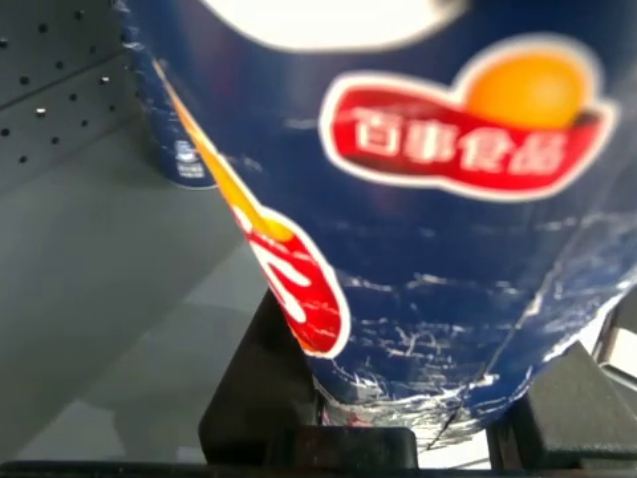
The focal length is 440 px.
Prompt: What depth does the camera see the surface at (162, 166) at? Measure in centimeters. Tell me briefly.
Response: Around 32.8 cm.

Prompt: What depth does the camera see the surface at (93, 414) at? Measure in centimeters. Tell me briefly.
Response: Around 23.5 cm.

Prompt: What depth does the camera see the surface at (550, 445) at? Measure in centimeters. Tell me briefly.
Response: Around 6.6 cm.

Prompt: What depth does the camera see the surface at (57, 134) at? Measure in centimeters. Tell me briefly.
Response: Around 32.7 cm.

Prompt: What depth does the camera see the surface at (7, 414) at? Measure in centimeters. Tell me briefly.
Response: Around 23.1 cm.

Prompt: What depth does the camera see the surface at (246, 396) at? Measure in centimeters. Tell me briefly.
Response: Around 7.8 cm.

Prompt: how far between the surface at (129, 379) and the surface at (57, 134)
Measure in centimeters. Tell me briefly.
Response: About 18.9 cm, straight-line.

